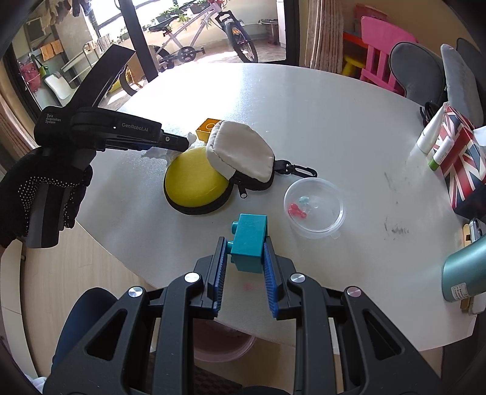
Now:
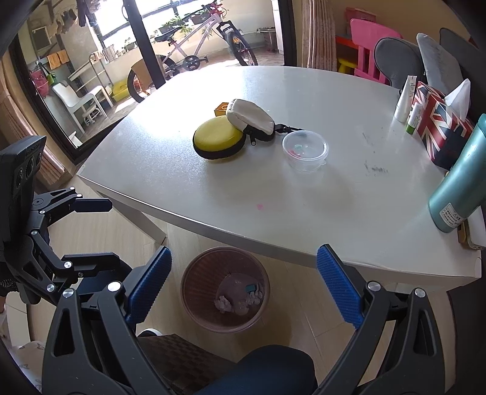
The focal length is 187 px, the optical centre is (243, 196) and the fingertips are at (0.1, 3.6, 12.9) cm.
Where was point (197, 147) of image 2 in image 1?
[168, 196]
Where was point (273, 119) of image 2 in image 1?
[273, 152]
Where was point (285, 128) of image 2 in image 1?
[288, 166]
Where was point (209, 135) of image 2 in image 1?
[183, 182]
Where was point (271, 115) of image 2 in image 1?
[269, 145]
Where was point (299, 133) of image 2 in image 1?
[308, 183]
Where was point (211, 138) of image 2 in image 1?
[186, 187]
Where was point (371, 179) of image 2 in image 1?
[390, 245]
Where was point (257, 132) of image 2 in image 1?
[249, 181]
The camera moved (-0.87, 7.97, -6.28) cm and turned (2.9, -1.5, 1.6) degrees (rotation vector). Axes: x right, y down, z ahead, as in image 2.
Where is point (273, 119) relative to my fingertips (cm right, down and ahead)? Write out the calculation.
Match in image 1: (273, 152)
Lens distortion: too large to triangulate
Depth by eye ≈ 28.0 cm
Right of the camera ≈ 4.8 cm
Down from the camera ≈ -12.4 cm
From the fingertips = (right, down, depth) - fingertips = (4.8, -12.4, 28.0) - (0.1, 3.6, 12.9) = (4.7, -16.0, 15.1) cm
Between the fingers? no
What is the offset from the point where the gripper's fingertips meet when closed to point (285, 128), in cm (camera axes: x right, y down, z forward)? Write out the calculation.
Match in image 1: (288, 166)
Lens distortion: too large to triangulate
Depth by eye ≈ 26.6 cm
Right of the camera ≈ 6.4 cm
Down from the camera ≈ -10.5 cm
From the fingertips = (right, down, depth) - fingertips = (6.4, -10.5, 26.6) - (0.1, 3.6, 12.9) = (6.3, -14.1, 13.7) cm
Between the fingers? no
